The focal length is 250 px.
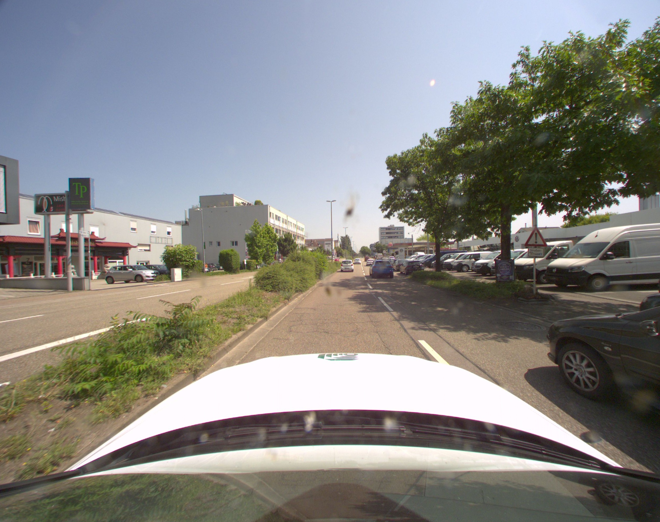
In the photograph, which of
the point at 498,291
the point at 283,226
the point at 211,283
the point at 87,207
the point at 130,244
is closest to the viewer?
the point at 498,291

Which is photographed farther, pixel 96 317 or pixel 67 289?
pixel 67 289

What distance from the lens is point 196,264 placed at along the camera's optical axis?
23077 millimetres

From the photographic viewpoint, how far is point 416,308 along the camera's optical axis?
8.13 metres

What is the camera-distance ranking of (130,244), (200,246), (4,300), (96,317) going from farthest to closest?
(200,246) > (130,244) > (4,300) > (96,317)

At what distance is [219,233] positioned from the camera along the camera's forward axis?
59.6 m

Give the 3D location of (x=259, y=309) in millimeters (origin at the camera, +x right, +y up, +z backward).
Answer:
(-2077, -1348, -6797)

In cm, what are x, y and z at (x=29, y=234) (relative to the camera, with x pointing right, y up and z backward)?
(-3264, 264, -2638)

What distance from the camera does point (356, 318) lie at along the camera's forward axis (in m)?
6.67

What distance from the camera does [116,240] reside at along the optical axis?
35.9 meters

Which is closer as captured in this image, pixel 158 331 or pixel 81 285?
pixel 158 331

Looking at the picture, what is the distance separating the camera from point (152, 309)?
7.36m

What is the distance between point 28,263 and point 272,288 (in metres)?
34.5

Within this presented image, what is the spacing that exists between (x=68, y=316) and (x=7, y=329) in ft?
3.90

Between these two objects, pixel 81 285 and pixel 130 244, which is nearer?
pixel 81 285

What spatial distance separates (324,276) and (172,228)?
134 feet

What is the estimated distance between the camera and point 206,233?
2364 inches

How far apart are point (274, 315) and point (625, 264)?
14.5m

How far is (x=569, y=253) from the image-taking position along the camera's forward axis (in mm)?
12224

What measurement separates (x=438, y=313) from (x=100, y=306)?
1068 cm

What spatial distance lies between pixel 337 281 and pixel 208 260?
170ft

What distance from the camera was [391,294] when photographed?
11.5 m

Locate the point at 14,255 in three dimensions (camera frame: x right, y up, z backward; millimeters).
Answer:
(-29727, 426, -22920)
